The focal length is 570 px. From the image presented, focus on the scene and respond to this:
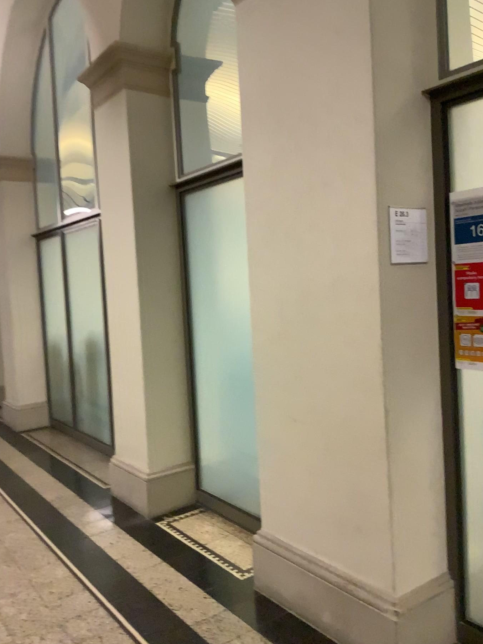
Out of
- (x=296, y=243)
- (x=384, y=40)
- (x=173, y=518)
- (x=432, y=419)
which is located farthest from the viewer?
(x=173, y=518)

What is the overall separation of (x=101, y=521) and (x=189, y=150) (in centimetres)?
256

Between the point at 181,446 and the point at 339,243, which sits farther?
the point at 181,446

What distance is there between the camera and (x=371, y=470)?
7.22 feet

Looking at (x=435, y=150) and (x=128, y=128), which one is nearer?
(x=435, y=150)

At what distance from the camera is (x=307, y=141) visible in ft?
7.65

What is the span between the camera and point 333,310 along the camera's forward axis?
2300 mm

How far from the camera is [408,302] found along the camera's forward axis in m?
2.17

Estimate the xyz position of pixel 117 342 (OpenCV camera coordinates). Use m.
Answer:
(-0.88, 0.14, 4.05)

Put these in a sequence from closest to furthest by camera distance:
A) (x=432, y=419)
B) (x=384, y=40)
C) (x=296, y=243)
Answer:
(x=384, y=40) → (x=432, y=419) → (x=296, y=243)

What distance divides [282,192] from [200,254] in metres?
1.59

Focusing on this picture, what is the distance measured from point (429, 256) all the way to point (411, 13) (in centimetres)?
93

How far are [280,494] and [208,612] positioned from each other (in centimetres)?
61

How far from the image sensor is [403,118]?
2144 mm

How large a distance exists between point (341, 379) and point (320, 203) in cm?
72

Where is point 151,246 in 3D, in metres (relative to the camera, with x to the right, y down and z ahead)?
(-0.60, -0.51, 3.82)

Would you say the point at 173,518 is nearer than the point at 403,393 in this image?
No

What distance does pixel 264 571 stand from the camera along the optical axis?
8.97 ft

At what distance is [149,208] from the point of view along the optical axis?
12.5ft

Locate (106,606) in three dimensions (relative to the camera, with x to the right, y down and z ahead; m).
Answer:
(-0.63, 1.34, 2.70)

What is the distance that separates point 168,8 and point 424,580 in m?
3.62

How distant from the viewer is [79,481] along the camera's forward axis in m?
4.46

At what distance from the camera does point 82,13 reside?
12.6ft
